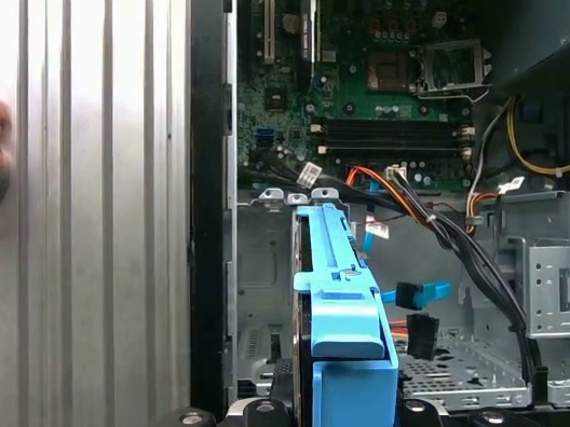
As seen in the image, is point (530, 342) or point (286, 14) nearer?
point (530, 342)

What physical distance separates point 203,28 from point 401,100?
231mm

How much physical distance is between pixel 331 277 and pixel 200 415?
0.167 ft

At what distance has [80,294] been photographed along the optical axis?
1.388ft

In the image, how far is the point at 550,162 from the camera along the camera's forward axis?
0.430 meters

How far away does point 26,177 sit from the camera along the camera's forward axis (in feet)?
1.389

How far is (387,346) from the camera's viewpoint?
4.16 inches

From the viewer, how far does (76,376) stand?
1.380ft

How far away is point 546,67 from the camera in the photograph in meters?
0.332

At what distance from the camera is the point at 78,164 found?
16.77 inches

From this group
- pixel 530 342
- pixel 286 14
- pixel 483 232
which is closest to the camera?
pixel 530 342

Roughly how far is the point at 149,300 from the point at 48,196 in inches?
5.53

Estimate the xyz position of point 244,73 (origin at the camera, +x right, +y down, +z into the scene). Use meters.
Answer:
(-0.038, -0.134, 0.414)

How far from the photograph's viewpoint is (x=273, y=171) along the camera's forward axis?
36.4 centimetres

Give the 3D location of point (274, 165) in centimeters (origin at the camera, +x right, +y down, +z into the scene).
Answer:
(-0.8, -4.0, 35.8)

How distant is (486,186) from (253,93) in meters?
0.251

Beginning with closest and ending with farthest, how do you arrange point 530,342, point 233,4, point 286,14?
point 233,4 < point 530,342 < point 286,14

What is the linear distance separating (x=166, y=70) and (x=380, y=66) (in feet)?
0.698

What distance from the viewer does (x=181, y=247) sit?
42.8cm

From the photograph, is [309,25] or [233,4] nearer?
[233,4]

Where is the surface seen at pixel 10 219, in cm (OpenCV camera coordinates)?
(-26.4, 0.6, 42.2)

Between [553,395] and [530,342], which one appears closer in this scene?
[553,395]

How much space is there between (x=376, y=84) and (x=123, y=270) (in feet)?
1.009
